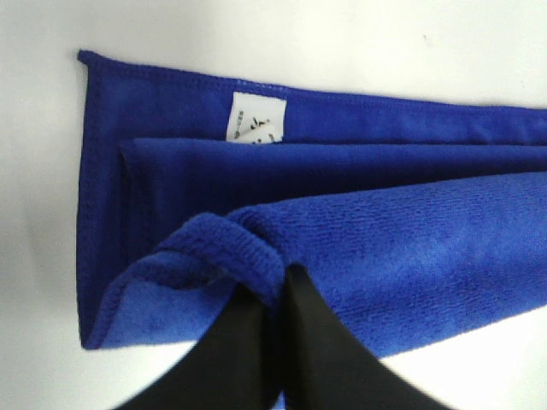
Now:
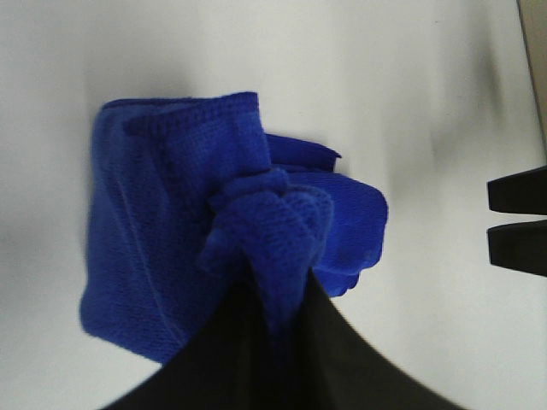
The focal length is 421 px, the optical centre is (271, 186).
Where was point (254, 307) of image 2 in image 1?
on the gripper
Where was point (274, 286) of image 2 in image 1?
moved
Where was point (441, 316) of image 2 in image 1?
out of view
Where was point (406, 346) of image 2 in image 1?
out of view
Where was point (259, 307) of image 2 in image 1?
on the gripper
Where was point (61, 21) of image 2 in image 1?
out of view
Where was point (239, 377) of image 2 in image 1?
on the gripper
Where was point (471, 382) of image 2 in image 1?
out of view
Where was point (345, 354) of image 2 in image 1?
on the gripper
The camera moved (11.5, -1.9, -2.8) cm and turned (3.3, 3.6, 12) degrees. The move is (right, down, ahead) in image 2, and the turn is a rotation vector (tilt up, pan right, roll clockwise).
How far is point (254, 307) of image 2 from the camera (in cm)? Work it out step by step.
In image 1: it moves with the camera, so can't triangulate
Depth by eye ~ 9.4 cm
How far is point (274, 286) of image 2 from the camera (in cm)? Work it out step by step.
In image 1: it moved, so can't triangulate
Depth by eye ~ 9.8 cm
